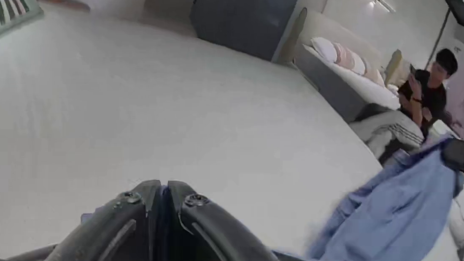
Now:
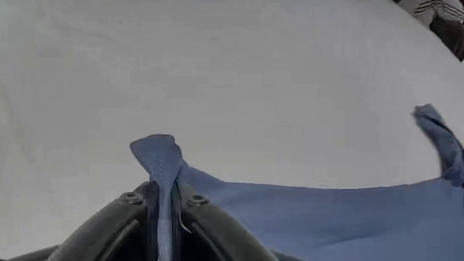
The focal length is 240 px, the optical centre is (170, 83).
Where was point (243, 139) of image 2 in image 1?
[197, 173]
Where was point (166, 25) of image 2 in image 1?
[170, 99]
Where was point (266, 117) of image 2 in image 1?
[213, 167]
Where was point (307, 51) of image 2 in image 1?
[252, 140]
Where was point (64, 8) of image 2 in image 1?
[103, 60]
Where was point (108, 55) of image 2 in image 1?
[131, 106]
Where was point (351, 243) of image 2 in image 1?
hidden
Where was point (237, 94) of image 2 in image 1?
[200, 151]
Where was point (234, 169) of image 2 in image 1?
[189, 185]
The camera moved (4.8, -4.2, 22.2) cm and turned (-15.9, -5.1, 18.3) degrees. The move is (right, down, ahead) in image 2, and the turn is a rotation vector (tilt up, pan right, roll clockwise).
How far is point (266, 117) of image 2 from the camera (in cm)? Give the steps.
Match in image 1: (213, 167)
Lens distortion: too large to triangulate
Depth by eye ≈ 26.7 cm
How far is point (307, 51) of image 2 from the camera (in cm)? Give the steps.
Match in image 1: (252, 140)
Lens distortion: too large to triangulate
Depth by eye ≈ 36.1 cm
